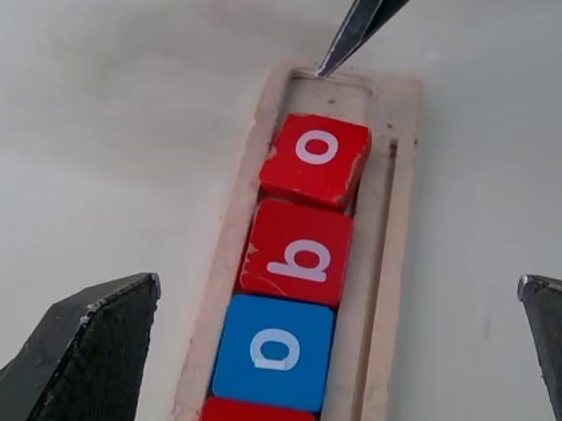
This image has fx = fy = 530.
[request] distance camera pixel <509, 145>
Answer in cm.
[reply] 19.4 centimetres
[request] distance camera pixel <179, 400>
Answer in cm.
[reply] 14.9 centimetres
[request] distance camera pixel <246, 153>
Answer in cm.
[reply] 19.0 centimetres
[request] distance camera pixel <126, 126>
Answer in cm.
[reply] 20.2 centimetres
[request] distance camera pixel <84, 211>
Answer in cm.
[reply] 18.4 centimetres
[request] distance camera pixel <109, 181>
Answer in cm.
[reply] 19.0 centimetres
[request] Quick one: depth of pixel <438, 159> (cm)?
[reply] 19.2 centimetres
